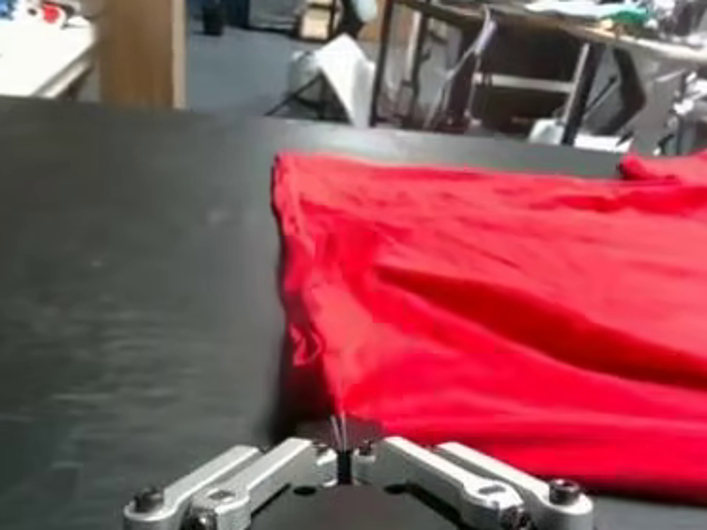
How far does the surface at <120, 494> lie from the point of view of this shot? Close to 188 mm.
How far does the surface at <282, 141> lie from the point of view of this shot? Close to 523 mm.
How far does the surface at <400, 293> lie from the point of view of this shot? Close to 302 mm.
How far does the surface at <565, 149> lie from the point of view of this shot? Close to 629 mm.
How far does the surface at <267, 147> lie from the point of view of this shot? Close to 503 mm.
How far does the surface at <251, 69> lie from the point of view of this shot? Close to 4519 mm.
